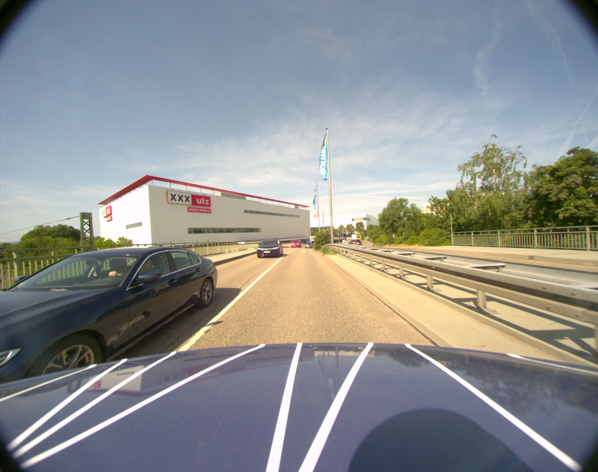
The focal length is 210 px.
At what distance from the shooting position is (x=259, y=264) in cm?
1367

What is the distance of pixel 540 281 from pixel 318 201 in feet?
98.8

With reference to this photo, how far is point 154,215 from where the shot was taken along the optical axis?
2846 inches

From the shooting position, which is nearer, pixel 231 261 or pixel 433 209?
pixel 231 261

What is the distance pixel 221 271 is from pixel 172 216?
7966 cm

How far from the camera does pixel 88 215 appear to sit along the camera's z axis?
33.5ft

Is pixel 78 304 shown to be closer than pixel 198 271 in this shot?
Yes

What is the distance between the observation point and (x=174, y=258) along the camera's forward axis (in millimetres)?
4204

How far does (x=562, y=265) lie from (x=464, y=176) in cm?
1074

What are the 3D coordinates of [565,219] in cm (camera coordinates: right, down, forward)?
(1495, -105, 1185)

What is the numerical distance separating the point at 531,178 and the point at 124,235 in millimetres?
91112

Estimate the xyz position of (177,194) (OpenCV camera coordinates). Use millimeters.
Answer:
(-46469, -16677, 79270)

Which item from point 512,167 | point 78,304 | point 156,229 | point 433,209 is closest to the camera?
point 78,304

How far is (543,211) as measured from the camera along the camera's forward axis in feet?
41.1

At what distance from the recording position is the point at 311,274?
30.7 feet

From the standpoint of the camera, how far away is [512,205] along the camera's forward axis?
1590 cm

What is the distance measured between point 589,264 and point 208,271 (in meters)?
13.3

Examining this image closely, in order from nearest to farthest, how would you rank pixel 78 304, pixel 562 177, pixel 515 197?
pixel 78 304 → pixel 562 177 → pixel 515 197

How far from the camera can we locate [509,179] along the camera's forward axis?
52.5ft

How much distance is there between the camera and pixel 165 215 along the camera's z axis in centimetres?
7540

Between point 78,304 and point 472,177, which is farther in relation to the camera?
point 472,177

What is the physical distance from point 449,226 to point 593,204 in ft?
38.7

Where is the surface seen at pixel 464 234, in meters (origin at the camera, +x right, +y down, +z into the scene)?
(16.66, -0.41, 21.26)
